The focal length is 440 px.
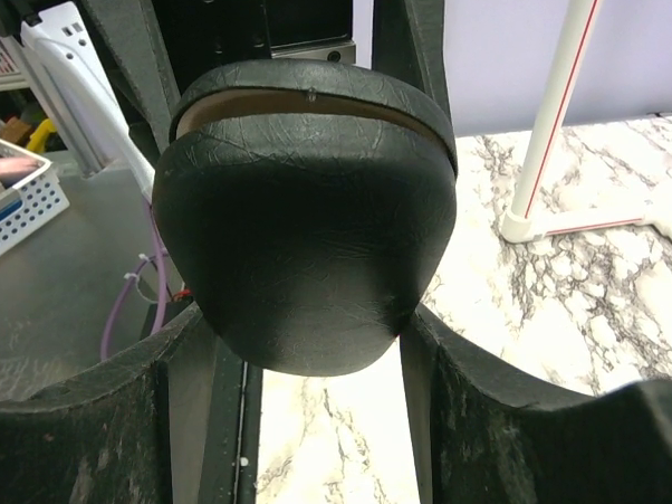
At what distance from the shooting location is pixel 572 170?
0.65 metres

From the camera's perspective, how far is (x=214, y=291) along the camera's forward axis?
0.10 m

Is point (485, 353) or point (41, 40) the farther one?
point (41, 40)

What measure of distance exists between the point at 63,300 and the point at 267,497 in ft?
1.22

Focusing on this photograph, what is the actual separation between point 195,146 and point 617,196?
2.215 feet

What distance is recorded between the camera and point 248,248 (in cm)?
8.0

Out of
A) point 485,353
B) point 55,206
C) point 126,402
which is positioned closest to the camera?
point 126,402

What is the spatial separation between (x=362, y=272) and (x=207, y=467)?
0.221 feet

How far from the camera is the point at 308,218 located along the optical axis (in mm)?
75

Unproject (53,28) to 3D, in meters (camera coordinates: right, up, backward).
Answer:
(-0.260, 0.205, -0.395)

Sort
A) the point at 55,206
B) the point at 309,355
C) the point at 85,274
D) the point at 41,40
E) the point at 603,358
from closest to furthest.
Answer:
the point at 309,355, the point at 41,40, the point at 603,358, the point at 85,274, the point at 55,206

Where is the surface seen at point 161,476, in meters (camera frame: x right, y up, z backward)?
(-0.033, -0.043, -0.083)

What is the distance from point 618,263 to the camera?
52.5 centimetres

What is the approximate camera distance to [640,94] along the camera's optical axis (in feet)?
2.47

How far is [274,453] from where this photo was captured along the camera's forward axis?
0.41 meters

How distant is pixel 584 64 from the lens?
27.65 inches

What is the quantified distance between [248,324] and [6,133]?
2395 millimetres

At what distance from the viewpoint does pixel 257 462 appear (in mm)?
410

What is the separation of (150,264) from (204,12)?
49.3cm

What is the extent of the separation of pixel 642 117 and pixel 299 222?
870 millimetres

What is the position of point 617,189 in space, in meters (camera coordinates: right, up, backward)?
(0.397, 0.088, -0.613)

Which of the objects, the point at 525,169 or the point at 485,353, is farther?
the point at 525,169

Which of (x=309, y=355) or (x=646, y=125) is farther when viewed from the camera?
(x=646, y=125)
